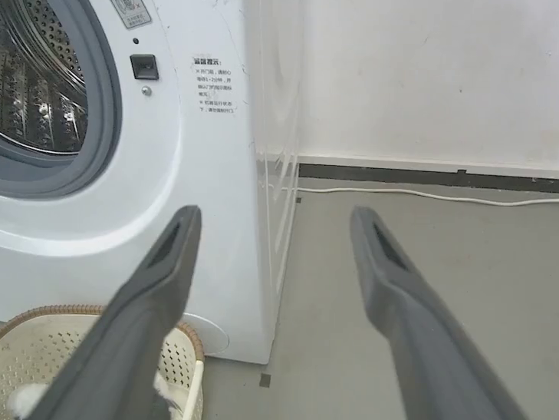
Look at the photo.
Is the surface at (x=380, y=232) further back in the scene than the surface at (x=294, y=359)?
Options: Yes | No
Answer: No
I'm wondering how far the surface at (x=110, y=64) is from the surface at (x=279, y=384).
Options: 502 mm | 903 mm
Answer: 502 mm
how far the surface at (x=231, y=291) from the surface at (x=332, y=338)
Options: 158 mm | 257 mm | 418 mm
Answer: 257 mm
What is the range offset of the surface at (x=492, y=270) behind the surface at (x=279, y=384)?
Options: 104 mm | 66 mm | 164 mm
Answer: 164 mm
